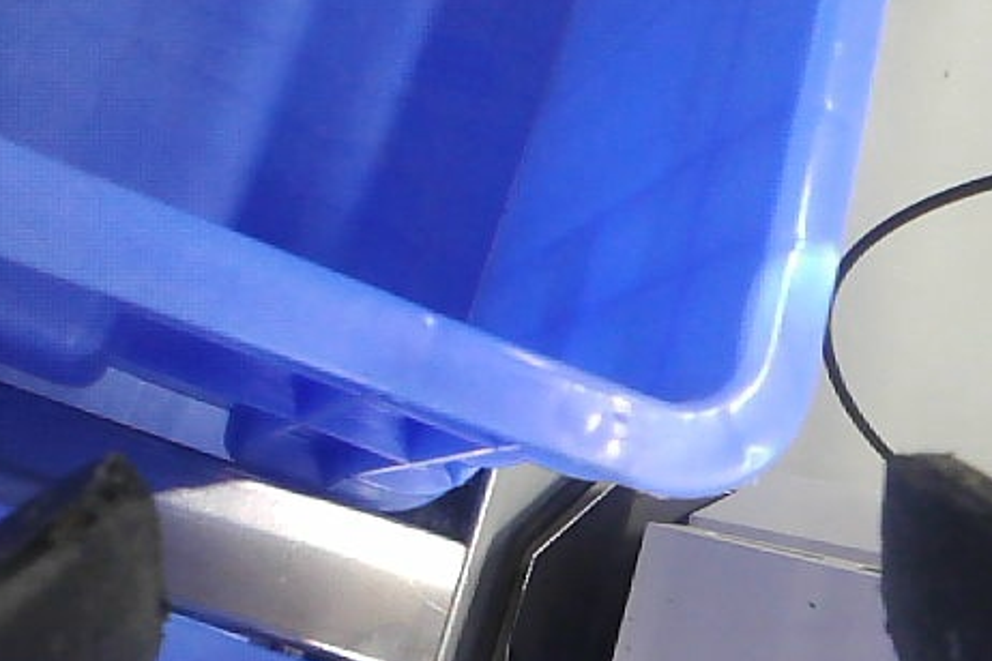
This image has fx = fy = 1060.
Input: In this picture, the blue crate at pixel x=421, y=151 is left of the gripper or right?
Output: left
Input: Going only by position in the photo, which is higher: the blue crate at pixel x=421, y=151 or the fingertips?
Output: the blue crate at pixel x=421, y=151
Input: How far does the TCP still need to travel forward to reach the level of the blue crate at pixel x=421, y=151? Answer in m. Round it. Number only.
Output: 0.26
